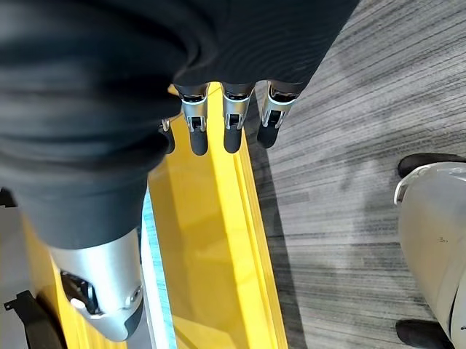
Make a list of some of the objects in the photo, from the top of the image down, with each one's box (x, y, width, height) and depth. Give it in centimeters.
yellow plastic crate: [149, 84, 139, 265]; 61.3 cm
black plastic part: [257, 123, 22, 25]; 16.4 cm
black plastic part: [224, 125, 18, 28]; 17.6 cm
black plastic part: [190, 128, 18, 28]; 17.8 cm
black plastic part: [398, 153, 68, 25]; 47.7 cm
black plastic part: [125, 299, 18, 39]; 8.5 cm

